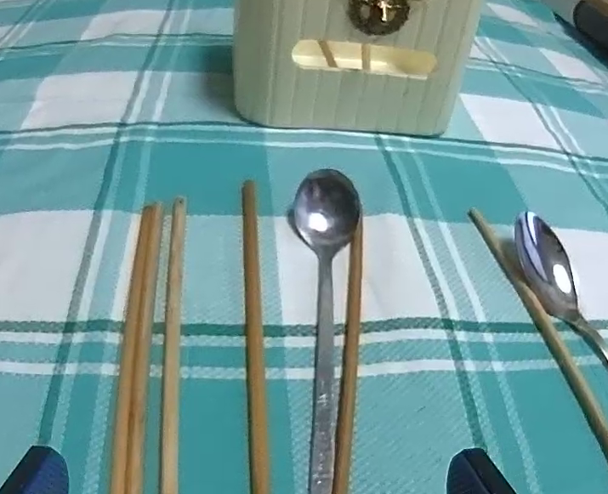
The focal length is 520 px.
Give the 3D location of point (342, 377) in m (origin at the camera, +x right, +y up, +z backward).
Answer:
(0.017, -0.054, -0.216)

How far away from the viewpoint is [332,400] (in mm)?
206

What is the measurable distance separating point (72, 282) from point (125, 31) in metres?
0.334

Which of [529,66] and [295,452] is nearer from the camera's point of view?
[295,452]

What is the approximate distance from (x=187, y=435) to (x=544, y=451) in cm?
15.2

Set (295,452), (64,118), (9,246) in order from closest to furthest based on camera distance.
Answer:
(295,452) → (9,246) → (64,118)

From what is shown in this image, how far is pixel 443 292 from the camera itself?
26.0cm

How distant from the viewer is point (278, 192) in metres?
0.303

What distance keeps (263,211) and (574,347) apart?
0.603 ft

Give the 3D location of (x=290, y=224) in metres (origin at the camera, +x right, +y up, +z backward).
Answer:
(-0.007, 0.012, -0.284)

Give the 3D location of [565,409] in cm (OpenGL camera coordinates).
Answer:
(12.5, -7.2, -21.7)

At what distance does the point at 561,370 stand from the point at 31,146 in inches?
13.54

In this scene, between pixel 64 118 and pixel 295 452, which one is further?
pixel 64 118

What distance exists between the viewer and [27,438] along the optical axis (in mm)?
174

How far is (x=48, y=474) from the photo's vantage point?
0.301 feet

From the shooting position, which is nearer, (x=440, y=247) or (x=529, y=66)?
(x=440, y=247)

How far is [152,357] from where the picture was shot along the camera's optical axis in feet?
0.691

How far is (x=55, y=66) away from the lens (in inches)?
15.84

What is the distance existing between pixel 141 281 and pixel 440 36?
0.785 feet

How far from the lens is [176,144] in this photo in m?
0.328

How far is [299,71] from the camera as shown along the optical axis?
326mm

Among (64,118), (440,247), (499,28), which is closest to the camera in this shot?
(440,247)

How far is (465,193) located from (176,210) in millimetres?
180
